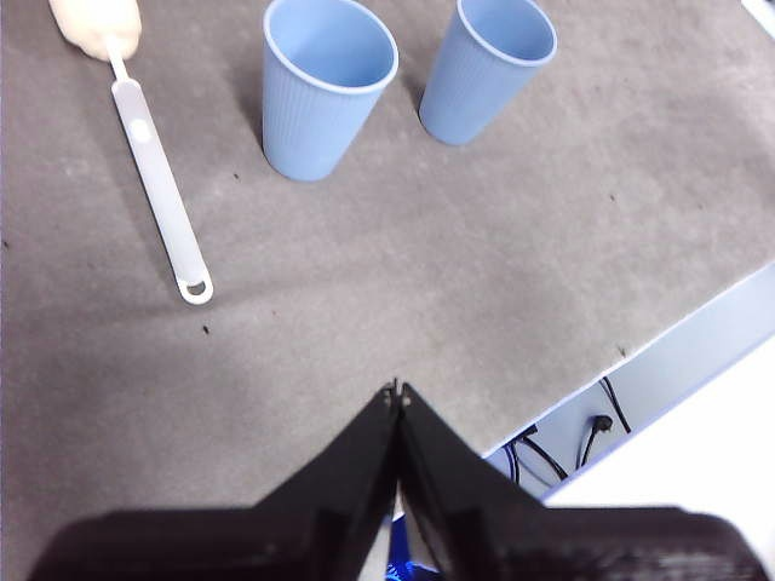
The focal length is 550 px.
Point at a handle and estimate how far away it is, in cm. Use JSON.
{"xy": [184, 253], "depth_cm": 34.0}
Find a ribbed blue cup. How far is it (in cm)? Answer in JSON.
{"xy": [480, 55], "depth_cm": 38.2}
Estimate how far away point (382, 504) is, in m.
0.103
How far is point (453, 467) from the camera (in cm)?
9.0
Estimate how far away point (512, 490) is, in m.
0.083
